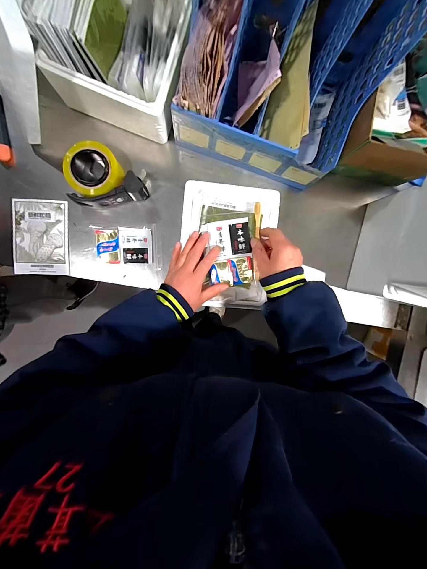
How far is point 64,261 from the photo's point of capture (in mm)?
530

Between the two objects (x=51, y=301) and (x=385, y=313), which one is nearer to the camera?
(x=385, y=313)

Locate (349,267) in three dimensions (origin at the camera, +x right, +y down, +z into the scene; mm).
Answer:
(338, -45, 592)

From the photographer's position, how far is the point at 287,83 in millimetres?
439

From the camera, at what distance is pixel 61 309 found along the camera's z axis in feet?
3.275

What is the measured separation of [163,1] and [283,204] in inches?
16.54

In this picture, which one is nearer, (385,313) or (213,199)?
(213,199)

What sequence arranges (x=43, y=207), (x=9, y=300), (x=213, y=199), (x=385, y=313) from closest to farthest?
(x=213, y=199)
(x=43, y=207)
(x=385, y=313)
(x=9, y=300)

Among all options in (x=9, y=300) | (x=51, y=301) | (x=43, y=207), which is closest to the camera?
(x=43, y=207)

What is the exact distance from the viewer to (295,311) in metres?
0.342

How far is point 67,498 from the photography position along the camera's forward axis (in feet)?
0.423

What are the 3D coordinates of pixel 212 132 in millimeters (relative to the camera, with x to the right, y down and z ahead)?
(-2, -288, 438)

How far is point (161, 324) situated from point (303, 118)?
1.419 feet

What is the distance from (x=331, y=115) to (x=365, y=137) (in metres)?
0.139

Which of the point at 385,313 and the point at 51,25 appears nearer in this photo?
the point at 51,25

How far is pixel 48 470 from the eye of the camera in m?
0.136

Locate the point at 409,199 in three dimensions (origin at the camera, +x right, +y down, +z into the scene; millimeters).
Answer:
(384, -167, 465)

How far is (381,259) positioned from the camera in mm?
508

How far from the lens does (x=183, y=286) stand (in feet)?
1.311

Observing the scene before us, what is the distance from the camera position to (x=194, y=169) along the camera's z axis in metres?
0.535

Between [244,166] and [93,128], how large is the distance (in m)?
0.361

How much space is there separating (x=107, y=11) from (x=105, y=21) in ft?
0.044

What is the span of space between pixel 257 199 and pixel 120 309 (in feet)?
1.002
